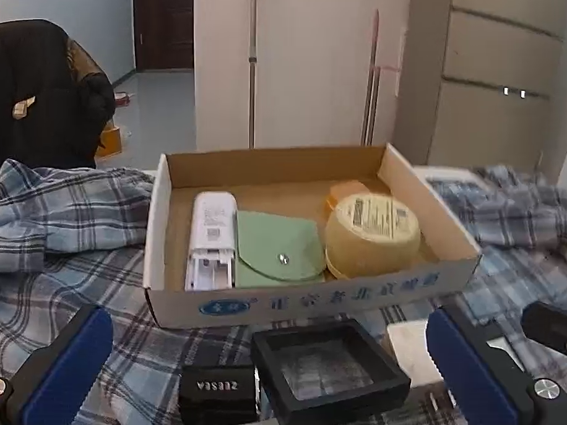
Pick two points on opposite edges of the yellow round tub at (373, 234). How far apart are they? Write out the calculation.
True size ≈ 7.2 cm
Opposite edges: (323, 237), (419, 226)
Size in the image = √((419 - 323)² + (237 - 226)²) = 97 px
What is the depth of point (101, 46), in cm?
315.6
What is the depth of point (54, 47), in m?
1.149
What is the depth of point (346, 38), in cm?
154.2
